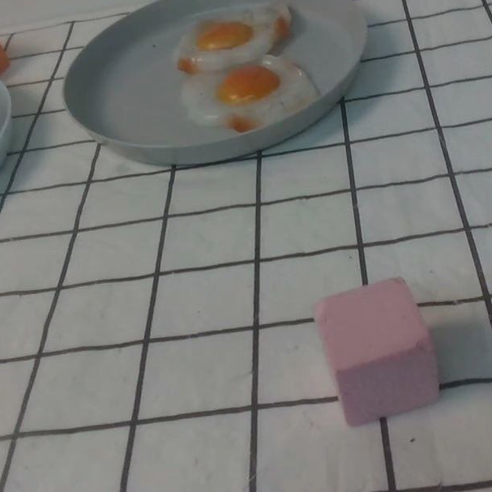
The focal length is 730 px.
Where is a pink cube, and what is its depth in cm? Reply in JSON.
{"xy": [379, 348], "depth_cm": 25.0}
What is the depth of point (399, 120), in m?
0.397
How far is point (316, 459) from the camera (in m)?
0.265
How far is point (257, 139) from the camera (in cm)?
38.9
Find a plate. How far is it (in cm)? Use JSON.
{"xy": [124, 79], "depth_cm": 47.4}
